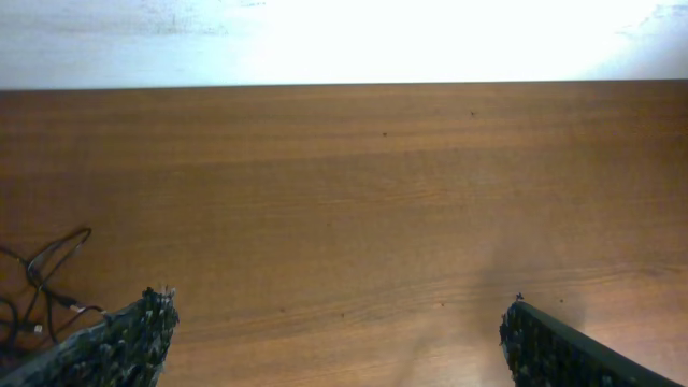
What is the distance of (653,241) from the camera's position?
0.643 meters

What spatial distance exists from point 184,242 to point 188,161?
0.131 meters

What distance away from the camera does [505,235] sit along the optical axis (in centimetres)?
59.9

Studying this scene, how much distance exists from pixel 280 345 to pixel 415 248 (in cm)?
25.1

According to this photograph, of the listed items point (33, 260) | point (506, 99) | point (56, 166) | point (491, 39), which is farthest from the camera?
point (506, 99)

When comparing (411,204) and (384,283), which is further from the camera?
(411,204)

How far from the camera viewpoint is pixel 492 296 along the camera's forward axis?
55.7 centimetres

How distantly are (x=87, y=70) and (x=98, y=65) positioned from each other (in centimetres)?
2.3

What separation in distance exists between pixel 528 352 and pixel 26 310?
596 mm

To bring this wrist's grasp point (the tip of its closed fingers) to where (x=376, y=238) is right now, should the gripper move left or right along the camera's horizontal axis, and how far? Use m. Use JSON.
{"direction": "right", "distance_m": 0.052}

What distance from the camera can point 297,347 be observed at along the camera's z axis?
0.486 meters

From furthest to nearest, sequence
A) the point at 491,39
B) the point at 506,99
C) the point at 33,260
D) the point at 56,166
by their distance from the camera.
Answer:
the point at 506,99, the point at 491,39, the point at 56,166, the point at 33,260

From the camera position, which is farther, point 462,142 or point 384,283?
point 462,142

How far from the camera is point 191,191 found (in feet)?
1.771

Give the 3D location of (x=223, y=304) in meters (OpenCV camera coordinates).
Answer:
(-0.171, 0.156, 0.490)

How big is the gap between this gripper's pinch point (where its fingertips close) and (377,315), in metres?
0.451

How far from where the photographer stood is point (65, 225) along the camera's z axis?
494 millimetres

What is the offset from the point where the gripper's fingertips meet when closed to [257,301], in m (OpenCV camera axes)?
(-0.124, 0.120, 0.403)

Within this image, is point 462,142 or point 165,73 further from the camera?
point 462,142

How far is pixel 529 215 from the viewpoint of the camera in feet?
2.036

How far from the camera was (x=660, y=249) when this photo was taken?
0.638 m

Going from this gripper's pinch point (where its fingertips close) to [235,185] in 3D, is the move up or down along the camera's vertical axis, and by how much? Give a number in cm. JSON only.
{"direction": "up", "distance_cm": 4.7}

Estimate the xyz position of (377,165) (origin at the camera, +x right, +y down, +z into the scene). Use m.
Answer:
(0.058, -0.050, 0.609)

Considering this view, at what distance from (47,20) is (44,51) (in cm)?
6.4

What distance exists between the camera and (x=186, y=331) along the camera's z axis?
47.1 cm

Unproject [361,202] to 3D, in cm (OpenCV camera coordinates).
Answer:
(2.8, 1.4, 57.9)

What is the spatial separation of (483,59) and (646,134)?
0.415 m
